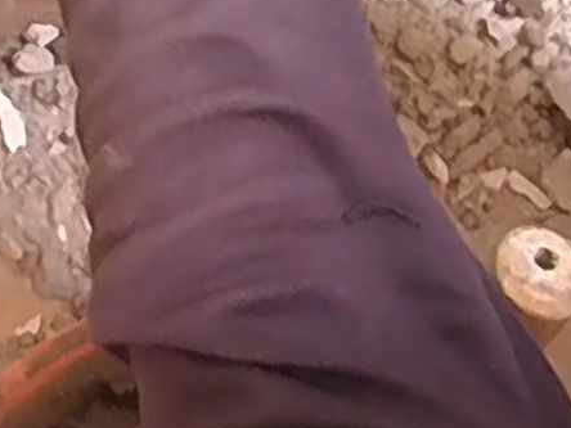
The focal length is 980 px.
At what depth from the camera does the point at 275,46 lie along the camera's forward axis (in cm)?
23.7

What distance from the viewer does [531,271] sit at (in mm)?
279

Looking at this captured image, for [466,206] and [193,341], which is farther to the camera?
[466,206]

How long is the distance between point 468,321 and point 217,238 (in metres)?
0.071

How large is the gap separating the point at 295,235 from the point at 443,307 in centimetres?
4.6

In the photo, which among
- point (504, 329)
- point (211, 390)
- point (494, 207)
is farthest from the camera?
point (494, 207)

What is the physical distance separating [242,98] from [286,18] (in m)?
0.027

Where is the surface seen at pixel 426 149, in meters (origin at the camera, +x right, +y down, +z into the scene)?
(0.091, -0.042, 0.636)

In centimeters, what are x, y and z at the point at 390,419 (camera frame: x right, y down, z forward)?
(2.2, 4.4, 20.9)

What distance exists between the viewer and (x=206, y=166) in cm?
23.1

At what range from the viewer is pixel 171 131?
9.12 inches

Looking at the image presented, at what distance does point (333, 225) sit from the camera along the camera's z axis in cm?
24.1

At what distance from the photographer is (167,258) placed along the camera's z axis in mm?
227

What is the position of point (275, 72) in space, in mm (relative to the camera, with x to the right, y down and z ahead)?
(-2, -34, 234)

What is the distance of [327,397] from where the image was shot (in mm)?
212

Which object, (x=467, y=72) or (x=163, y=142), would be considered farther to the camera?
(x=467, y=72)

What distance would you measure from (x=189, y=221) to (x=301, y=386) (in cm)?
4.7

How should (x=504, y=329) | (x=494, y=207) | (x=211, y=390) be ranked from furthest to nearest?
(x=494, y=207), (x=504, y=329), (x=211, y=390)

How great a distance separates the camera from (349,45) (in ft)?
0.863

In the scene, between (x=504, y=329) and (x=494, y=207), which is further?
(x=494, y=207)

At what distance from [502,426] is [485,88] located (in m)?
0.460

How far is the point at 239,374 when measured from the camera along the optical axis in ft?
0.711
